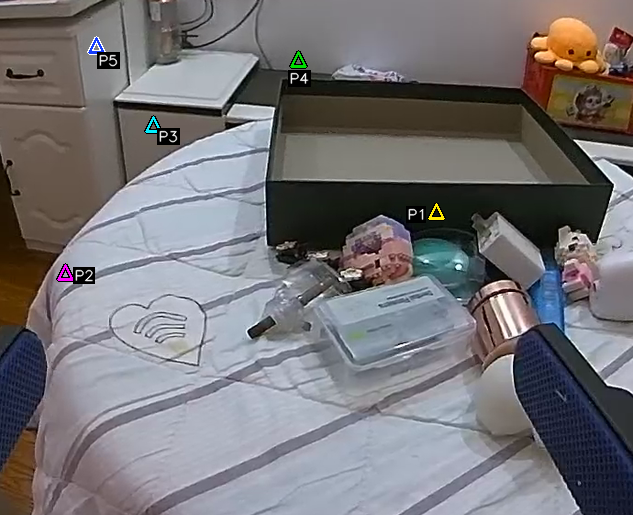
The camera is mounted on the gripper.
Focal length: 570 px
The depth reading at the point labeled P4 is 160.9cm.
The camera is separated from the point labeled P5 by 120.7cm.
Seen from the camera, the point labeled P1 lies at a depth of 41.8cm.
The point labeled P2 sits 40.6cm from the camera.
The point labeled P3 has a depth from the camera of 137.3cm.
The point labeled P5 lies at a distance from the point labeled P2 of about 100.7cm.
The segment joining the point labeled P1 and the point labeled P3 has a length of 112.2cm.
